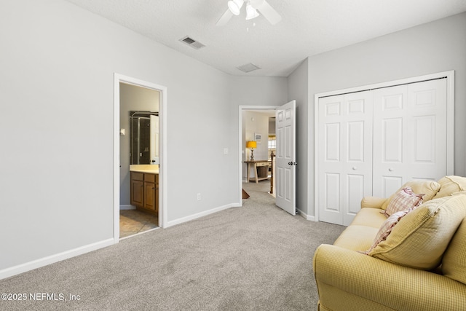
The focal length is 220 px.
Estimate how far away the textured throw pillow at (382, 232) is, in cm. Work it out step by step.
Edges: (403, 210), (363, 253)
Actual size ≈ 32.2 cm
Size in pixels = √((403 - 363)² + (253 - 210)²) = 59 px
Depth = focal length × actual size / size in pixels = 220 × 32.2 / 59 = 120.1 cm
